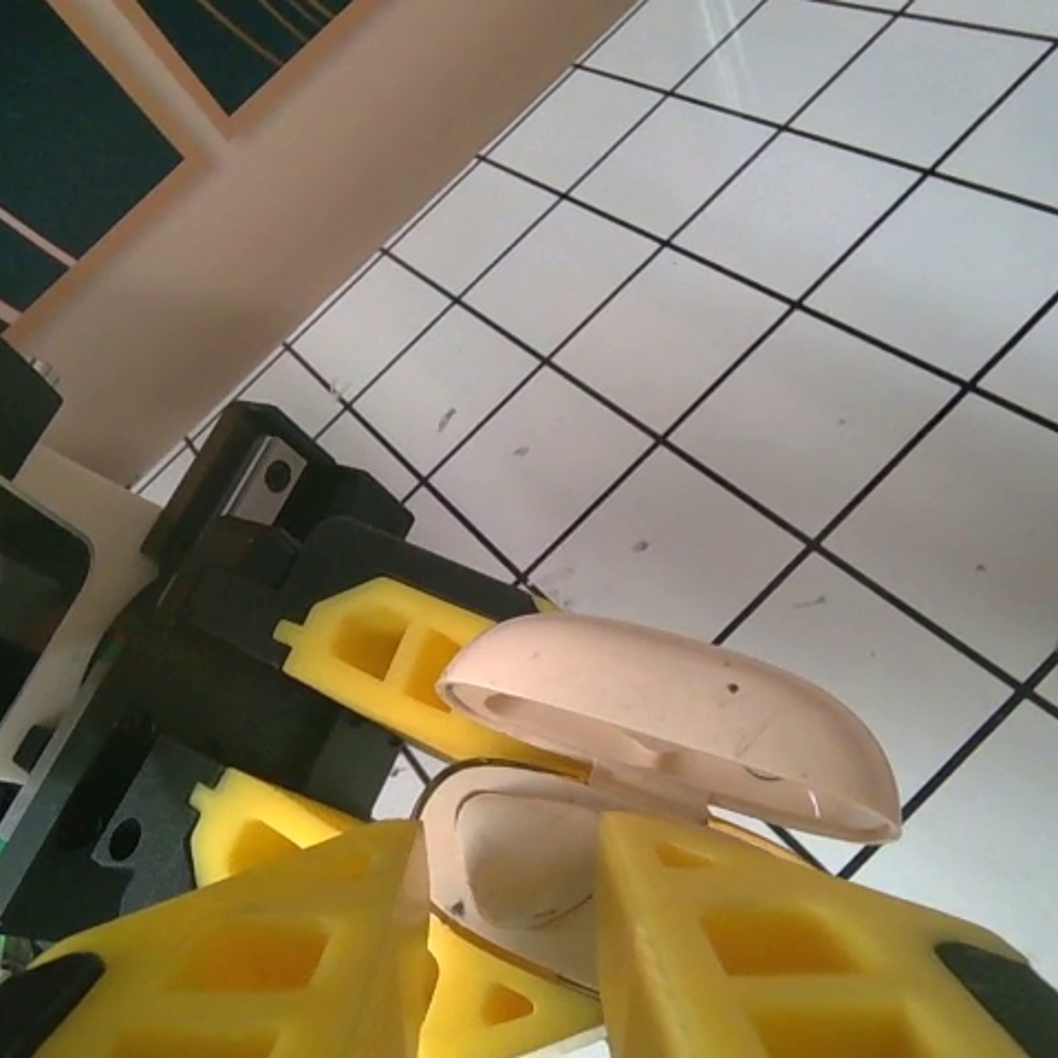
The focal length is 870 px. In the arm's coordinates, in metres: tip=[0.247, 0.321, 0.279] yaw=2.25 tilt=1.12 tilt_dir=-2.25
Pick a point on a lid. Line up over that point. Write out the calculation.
Lid: at (666, 710)
Where the gripper would land: (545, 878)
Error right in the picture ≈ 0.019 m
Error up in the picture ≈ 0.011 m
Picture right, in the arm's axes = (cos(yaw), sin(yaw)) = (cos(2.25), sin(2.25)) = (-0.628, 0.778)
Picture up, in the arm's axes = (-sin(yaw), cos(yaw)) = (-0.778, -0.628)
Move = error right * picture right + error up * picture up = 0.019 * (-0.628, 0.778) + 0.011 * (-0.778, -0.628) = (-0.020, 0.008) m
New position = tip + move = (0.247, 0.321) + (-0.020, 0.008) = (0.227, 0.329) m
Length of the move = sqrt((-0.020)^2 + 0.008^2) = 0.022 m
Already lined up (within 0.02 m)? 0.022 >= 0.02, so no
